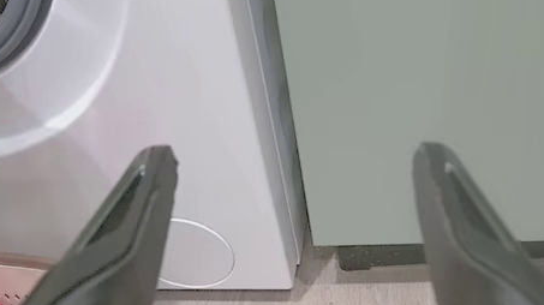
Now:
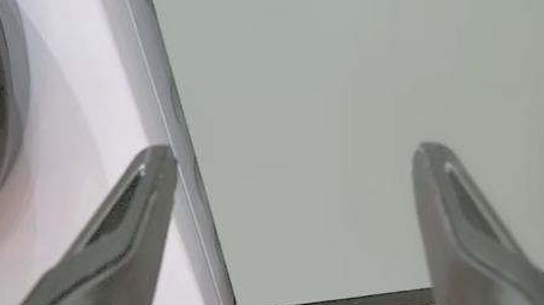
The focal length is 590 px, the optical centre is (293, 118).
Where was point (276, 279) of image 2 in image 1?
[351, 218]
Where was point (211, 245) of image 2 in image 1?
[291, 173]
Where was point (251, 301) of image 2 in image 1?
[327, 237]
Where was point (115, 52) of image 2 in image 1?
out of view
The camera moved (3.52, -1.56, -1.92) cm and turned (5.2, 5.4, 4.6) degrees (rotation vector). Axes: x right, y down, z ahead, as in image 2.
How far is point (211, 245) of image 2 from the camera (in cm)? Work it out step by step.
In image 1: (291, 173)
Lens distortion: small
With the camera's turn undone = (291, 173) rotated by (-5.2, -5.4, -4.6) degrees = (242, 230)
Shift in x = 242 − 211 = 31 px
Pixels from centre = 242 − 293 = -51 px
Depth = (focal length × move right − pixels from centre × move ahead) / shift = (590 × 3.52 − (-51) × (-1.92)) / 31 = (2076.8 − 97.92) / 31 = 1978.88 / 31 = 63.8 cm
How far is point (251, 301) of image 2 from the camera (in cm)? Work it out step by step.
In image 1: (327, 237)
Lens distortion: small
With the camera's turn undone = (327, 237) rotated by (-5.2, -5.4, -4.6) degrees = (283, 293)
Shift in x = 283 − 251 = 32 px
Pixels from centre = 283 − 293 = -10 px
Depth = (focal length × move right − pixels from centre × move ahead) / shift = (590 × 3.52 − (-10) × (-1.92)) / 32 = (2076.8 − 19.2) / 32 = 2057.6 / 32 = 64.3 cm
